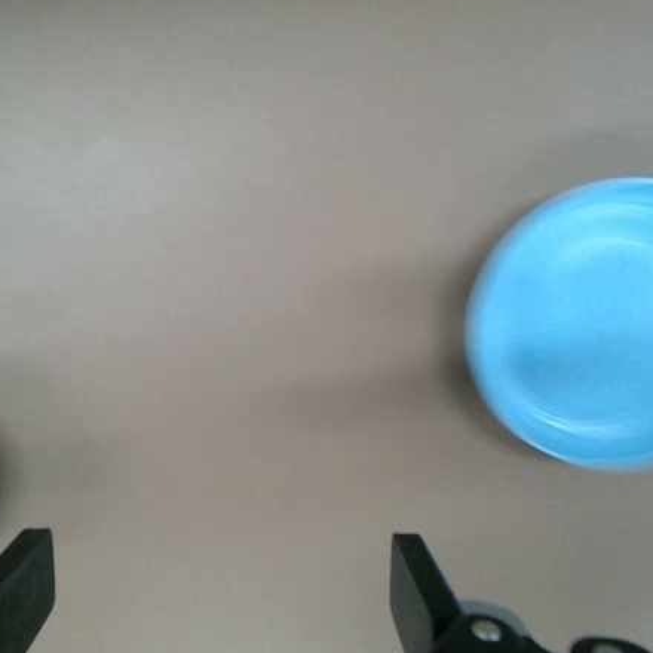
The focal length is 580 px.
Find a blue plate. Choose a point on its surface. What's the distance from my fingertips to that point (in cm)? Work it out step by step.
Where the fingertips would meet: at (227, 543), depth ≈ 16.4 cm
Blue plate: at (603, 316), depth ≈ 40.0 cm
Forward = object depth - fingertip depth = 40.0 - 16.4 = 23.6 cm
Right of the fingertips ≈ 24.8 cm
Down from the fingertips ≈ -7.2 cm
Straight-line distance = √(forward² + right² + down²) = √(23.6² + 24.8² + (-7.2)²) = 35.0 cm
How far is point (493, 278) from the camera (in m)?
0.387
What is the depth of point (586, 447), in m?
0.409
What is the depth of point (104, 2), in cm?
40.4
